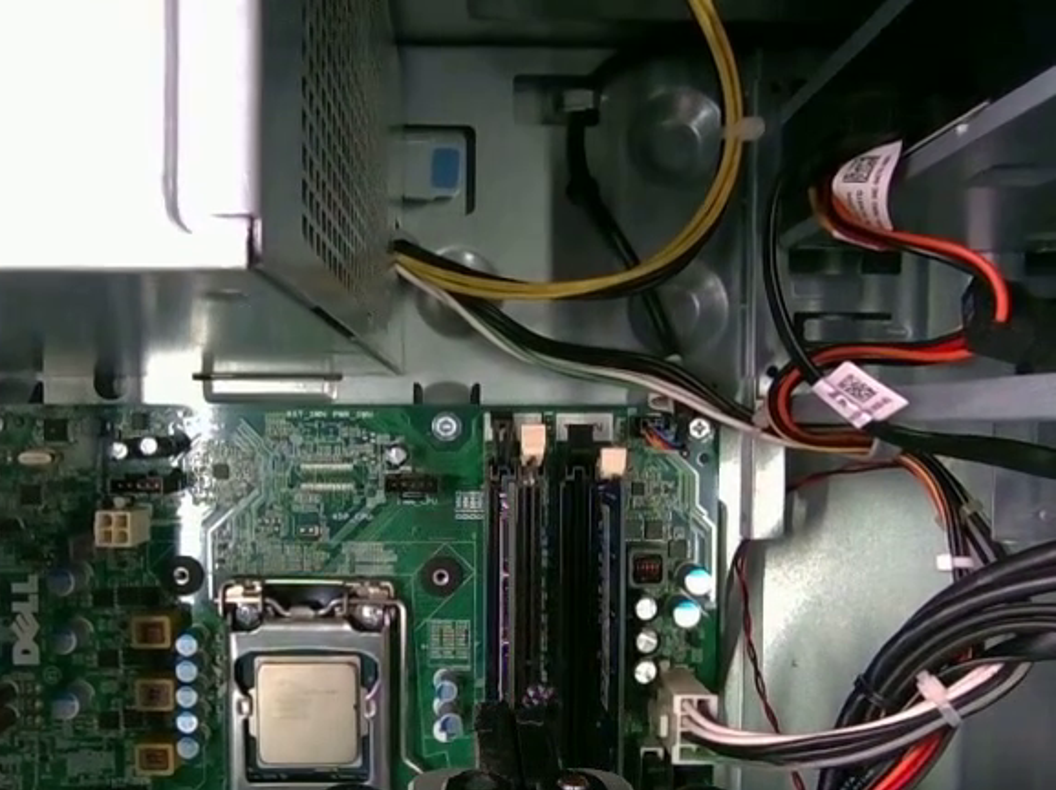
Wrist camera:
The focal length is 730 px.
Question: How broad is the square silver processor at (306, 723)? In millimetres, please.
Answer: 30 millimetres

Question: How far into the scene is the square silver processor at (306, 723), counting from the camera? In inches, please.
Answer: 8.1 inches

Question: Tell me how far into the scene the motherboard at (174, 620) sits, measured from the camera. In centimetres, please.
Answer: 20.6 centimetres

